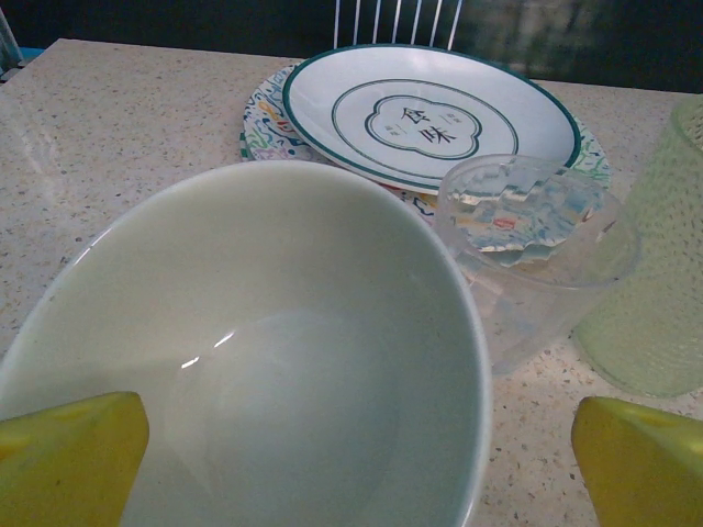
- Which is nearer to the camera, would you say: the pale translucent cup seen at (654,286) or the white bowl seen at (253,351)?
- The white bowl.
- In three-dimensional space, how far apart are the white bowl seen at (253,351) and the surface at (132,448)? Don't use digits.
- Five centimetres.
- Measure the straight-line distance from the surface at (625,269) to the pale translucent cup seen at (654,286). Don't use digits.
- Four centimetres.
- depth of the surface at (307,472)
Don't use digits.
- Twelve centimetres.
